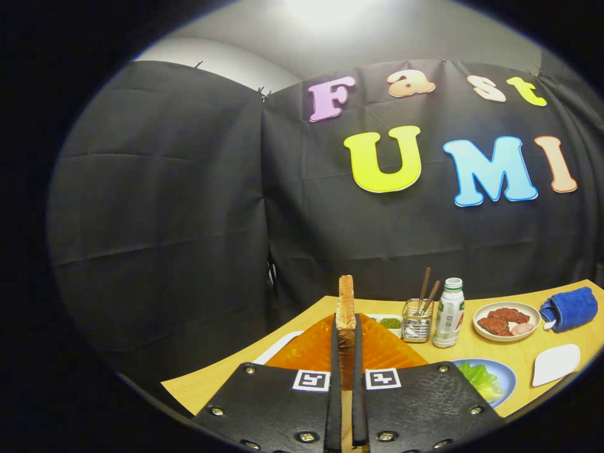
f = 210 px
Ranking the orange toaster at (389, 349) and the bottle at (448, 313) by depth, the farther comes out as the bottle.
Seen from the camera, pixel (497, 194) lies at a depth of 476 mm.
In this photo, of pixel (212, 348) and pixel (289, 258), the one closer to the camera is pixel (212, 348).
Given pixel (409, 319) and pixel (289, 263), the farther one from the lens is pixel (289, 263).
Relative to the camera, pixel (411, 251) sits at a depth of 674 mm.
From the viewpoint of this photo, pixel (372, 202) is 758 mm away.
